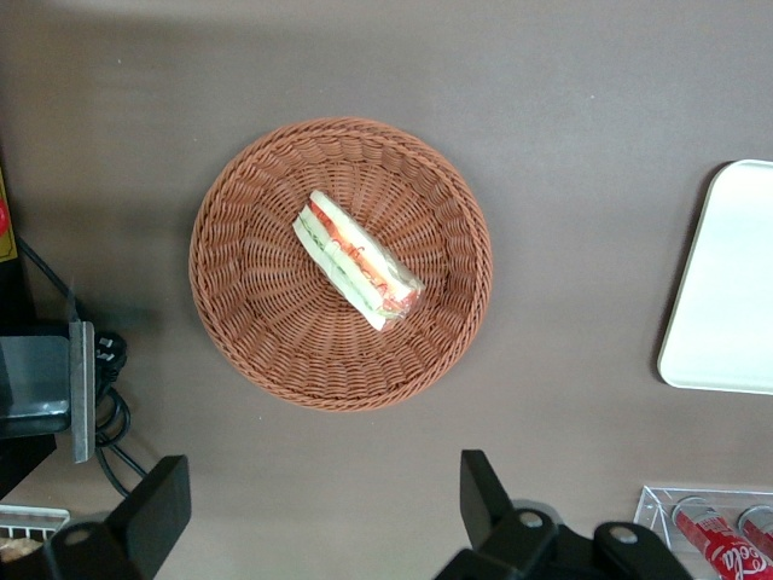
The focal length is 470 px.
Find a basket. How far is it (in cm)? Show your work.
Location: (254, 302)
Edges: (192, 293), (488, 237)
Apparent size = √((488 - 192)² + (293 - 237)²) = 301 px
Physical size ≈ 29.1 cm
Distance = focal length × physical size / apparent size = 470 × 29.1 / 301 = 45.4 cm
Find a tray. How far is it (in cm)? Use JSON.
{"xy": [725, 290], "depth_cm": 53.3}
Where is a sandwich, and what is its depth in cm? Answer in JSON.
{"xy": [359, 259], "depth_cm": 40.7}
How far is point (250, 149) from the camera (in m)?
0.416
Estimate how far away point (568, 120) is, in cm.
47.5
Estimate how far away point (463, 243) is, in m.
0.466
